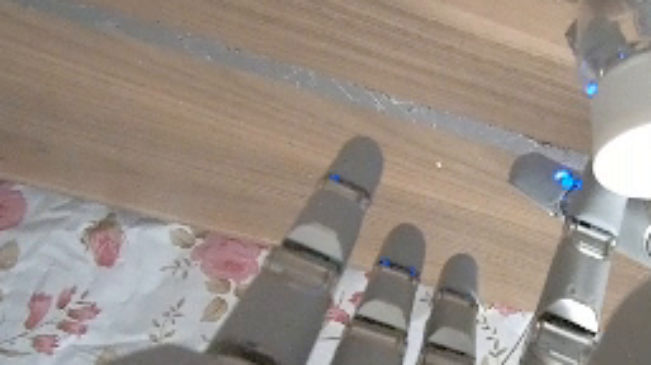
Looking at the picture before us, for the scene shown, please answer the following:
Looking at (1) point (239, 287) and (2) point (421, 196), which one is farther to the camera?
(1) point (239, 287)

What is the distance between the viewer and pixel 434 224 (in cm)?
47.3

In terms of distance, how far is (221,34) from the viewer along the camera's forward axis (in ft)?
1.213

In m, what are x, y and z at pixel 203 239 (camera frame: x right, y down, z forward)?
(-0.110, 0.056, 0.611)

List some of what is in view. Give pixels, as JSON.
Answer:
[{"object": "white cap", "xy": [639, 120]}]

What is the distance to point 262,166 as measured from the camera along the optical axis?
1.559 feet

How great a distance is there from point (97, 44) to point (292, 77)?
117 mm

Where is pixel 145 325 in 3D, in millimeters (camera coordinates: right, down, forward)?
(-156, 126, 576)

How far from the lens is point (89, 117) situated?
1.592 ft

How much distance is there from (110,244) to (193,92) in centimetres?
24.2

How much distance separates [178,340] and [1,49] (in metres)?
0.247

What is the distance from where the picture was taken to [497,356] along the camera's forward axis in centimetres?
55.9

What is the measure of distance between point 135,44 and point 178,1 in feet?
0.181

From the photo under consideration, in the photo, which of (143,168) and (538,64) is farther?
(143,168)

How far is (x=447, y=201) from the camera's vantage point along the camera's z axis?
0.439 meters

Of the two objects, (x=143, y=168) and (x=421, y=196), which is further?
(x=143, y=168)

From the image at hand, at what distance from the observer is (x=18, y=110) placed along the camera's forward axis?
1.652 feet

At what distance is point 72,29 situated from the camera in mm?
408
